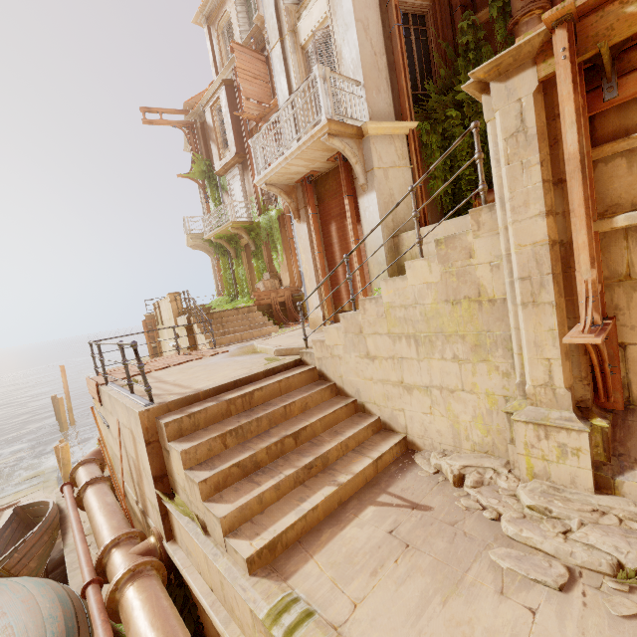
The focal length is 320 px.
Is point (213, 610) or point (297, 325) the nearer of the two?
point (213, 610)

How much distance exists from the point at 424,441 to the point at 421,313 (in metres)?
1.97

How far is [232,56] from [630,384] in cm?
2096

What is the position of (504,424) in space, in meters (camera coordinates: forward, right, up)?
(3.92, 2.28, -1.30)

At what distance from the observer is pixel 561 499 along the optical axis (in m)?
3.14

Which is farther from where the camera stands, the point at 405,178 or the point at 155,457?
the point at 405,178

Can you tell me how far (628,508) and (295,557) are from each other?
10.3 ft

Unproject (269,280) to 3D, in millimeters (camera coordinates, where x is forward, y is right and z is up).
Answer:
(15141, -2342, 1822)

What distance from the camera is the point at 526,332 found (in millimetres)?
3334

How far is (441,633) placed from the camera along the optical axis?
2375mm

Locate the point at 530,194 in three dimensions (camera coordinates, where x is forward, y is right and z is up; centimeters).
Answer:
(310, 206, 121)

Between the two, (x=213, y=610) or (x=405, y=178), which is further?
(x=405, y=178)

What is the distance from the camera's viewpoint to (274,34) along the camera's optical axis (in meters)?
9.24

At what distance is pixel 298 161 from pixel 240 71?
10.6 meters

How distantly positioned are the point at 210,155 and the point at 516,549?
2400 cm

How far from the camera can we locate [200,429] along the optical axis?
4734mm

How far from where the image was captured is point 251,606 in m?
2.82

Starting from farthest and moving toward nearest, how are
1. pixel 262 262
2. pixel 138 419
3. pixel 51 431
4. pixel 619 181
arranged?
pixel 51 431 > pixel 262 262 > pixel 138 419 > pixel 619 181

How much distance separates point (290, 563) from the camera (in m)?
3.22

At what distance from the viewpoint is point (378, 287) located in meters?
7.64

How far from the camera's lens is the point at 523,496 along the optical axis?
332 cm

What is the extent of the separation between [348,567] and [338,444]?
1.70 meters

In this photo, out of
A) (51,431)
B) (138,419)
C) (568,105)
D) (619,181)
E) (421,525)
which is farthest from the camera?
(51,431)
